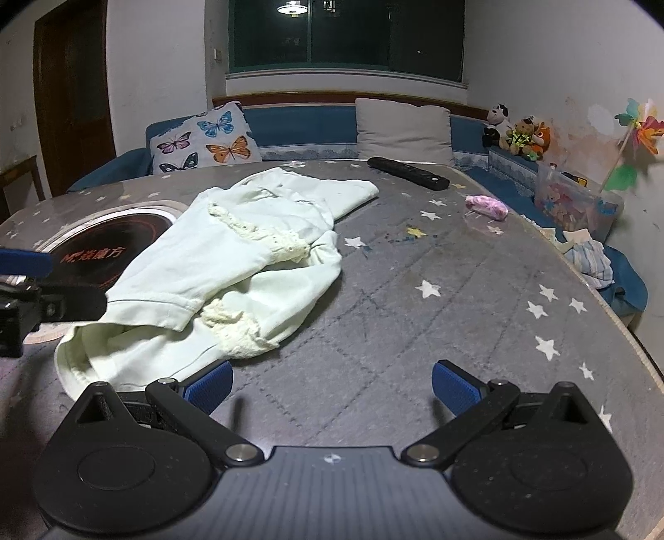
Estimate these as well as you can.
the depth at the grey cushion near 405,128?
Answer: Roughly 62.1 in.
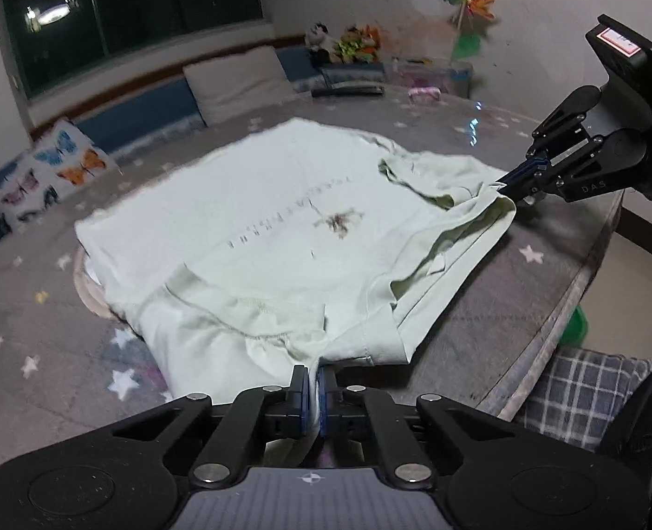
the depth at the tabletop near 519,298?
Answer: Roughly 8.3 in.
